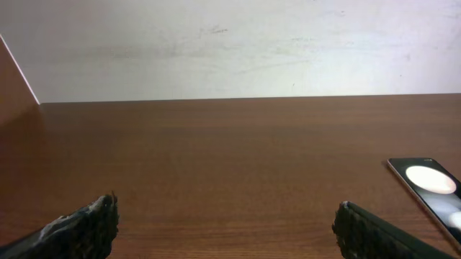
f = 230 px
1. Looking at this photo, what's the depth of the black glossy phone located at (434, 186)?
319 mm.
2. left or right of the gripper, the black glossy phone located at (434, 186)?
Right.
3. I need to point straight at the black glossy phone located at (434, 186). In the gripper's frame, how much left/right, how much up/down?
282 mm right, then 139 mm down.
